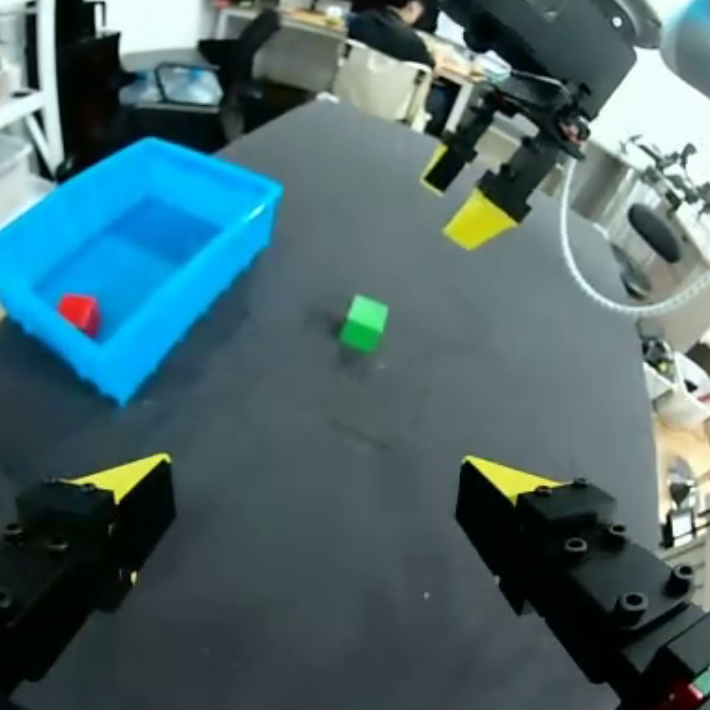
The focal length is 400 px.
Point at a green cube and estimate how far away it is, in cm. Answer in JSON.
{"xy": [363, 327], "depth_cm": 31.8}
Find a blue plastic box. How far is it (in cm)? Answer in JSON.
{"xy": [159, 225], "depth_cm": 37.8}
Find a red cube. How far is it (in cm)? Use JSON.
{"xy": [81, 309], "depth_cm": 25.5}
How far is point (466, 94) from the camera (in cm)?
190.1
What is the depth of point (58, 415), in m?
0.232
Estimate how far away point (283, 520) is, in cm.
22.7
